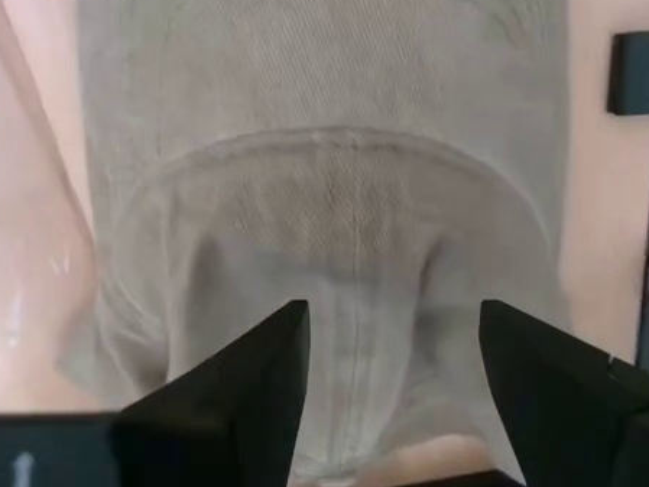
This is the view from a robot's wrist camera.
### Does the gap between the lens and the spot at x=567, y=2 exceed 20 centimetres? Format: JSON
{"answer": false}

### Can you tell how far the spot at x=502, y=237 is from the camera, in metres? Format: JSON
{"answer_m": 0.164}

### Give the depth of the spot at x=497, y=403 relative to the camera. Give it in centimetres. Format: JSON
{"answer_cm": 9.3}

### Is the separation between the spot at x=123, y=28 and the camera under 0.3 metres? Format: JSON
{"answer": true}

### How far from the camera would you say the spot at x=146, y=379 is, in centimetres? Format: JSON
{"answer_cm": 17.5}

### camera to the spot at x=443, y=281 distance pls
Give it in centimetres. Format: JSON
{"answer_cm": 16.7}

